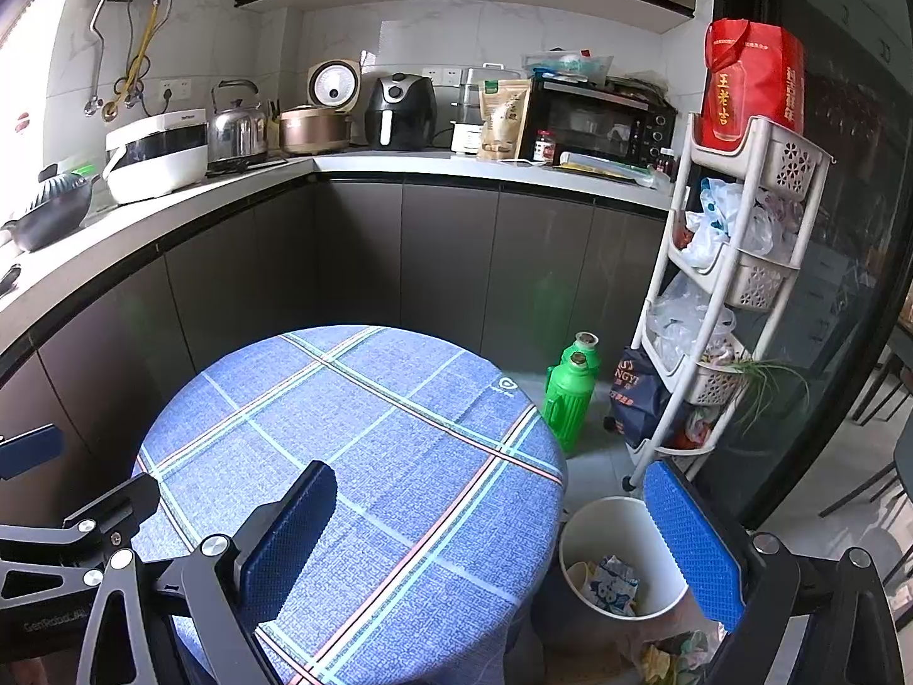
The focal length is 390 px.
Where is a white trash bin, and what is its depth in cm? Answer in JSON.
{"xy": [619, 559], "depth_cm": 53.4}
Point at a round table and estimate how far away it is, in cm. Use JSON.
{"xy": [352, 439], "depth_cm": 44.8}
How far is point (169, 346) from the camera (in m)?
0.585
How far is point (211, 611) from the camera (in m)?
0.043
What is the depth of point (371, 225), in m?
1.187
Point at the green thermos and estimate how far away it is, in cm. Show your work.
Location: (568, 397)
Edge pixels: (545, 394), (588, 406)
Apparent span = sqrt((588 - 545)^2 + (406 - 394)^2) = 45 px
Actual span ≈ 13.0 cm
Distance = focal length * actual span / apparent span = 390 * 13.0 / 45 = 112.7 cm
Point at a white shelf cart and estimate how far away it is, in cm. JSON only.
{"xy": [723, 290], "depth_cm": 71.9}
